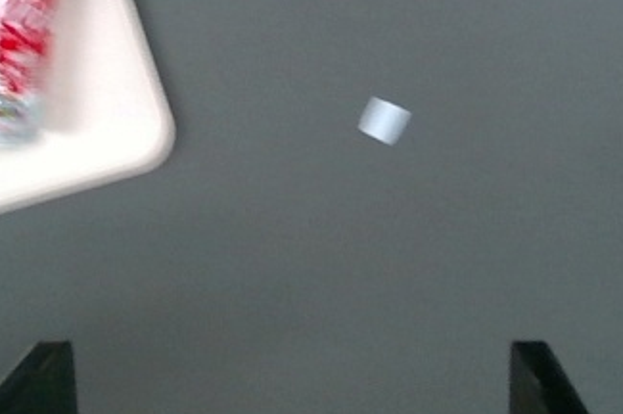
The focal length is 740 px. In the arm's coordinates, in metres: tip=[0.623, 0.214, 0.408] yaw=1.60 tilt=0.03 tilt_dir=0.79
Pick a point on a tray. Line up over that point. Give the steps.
Tray: at (112, 144)
Spot straight below the gripper: (309, 91)
Error right in the image ≈ -0.153 m
Error up in the image ≈ -0.039 m
Image right, in the arm's axes = (cos(yaw), sin(yaw)) = (cos(1.60), sin(1.60)) = (-0.029, 1.000)
Image up, in the arm's axes = (-sin(yaw), cos(yaw)) = (-1.000, -0.029)
Move = error right × image right + error up × image up = -0.153 × (-0.029, 1.000) + (-0.039) × (-1.000, -0.029) = (0.043, -0.152) m
Goal = tip + move = (0.623, 0.214) + (0.043, -0.152) = (0.666, 0.062) m
Length of the move = √(0.043² + (-0.152)²) = 0.158 m
Already lined up (within 0.02 m)? 0.158 ≥ 0.02, so no
